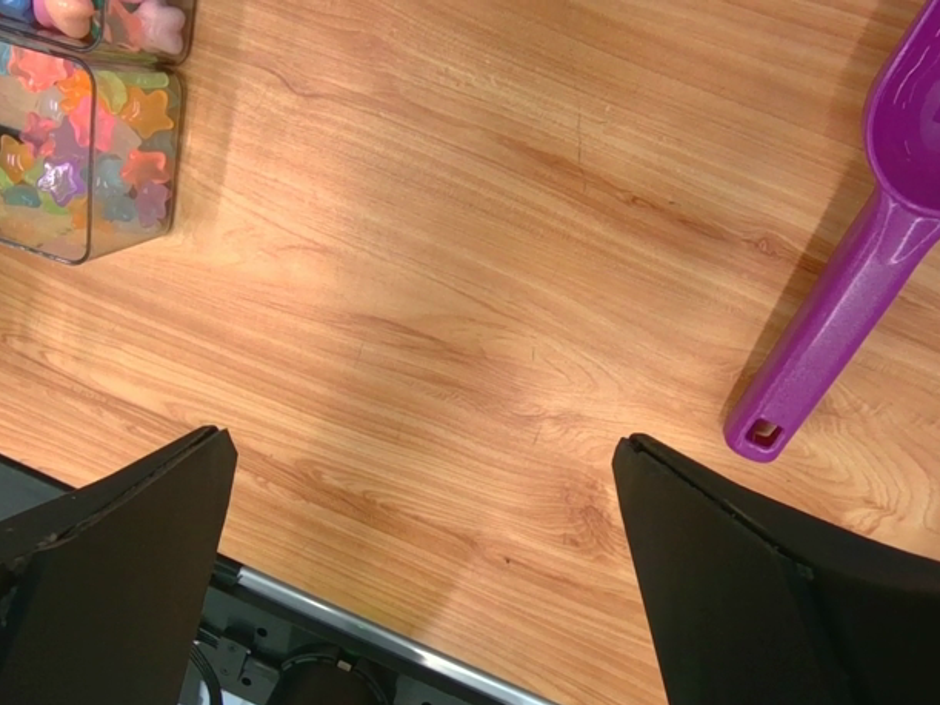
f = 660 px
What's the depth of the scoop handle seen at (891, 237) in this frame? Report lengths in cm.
It's 21.7 cm away.

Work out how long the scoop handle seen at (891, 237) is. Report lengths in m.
I'd guess 0.107 m.

